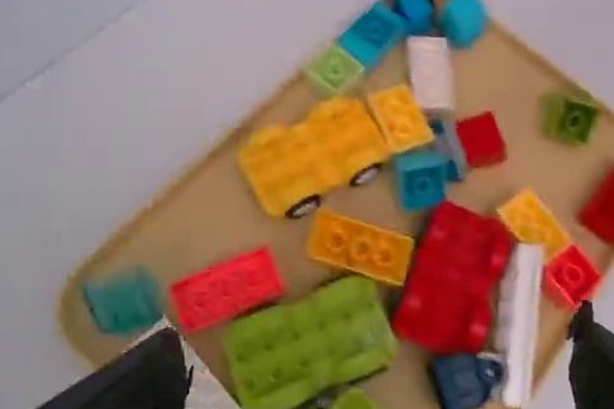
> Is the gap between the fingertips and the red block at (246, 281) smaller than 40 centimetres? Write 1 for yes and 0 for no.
1
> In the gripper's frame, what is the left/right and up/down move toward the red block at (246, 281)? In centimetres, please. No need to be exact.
8 centimetres left / 13 centimetres down.
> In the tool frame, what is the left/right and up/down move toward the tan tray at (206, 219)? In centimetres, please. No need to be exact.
12 centimetres left / 10 centimetres down.
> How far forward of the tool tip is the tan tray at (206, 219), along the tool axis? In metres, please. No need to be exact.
0.22 metres.
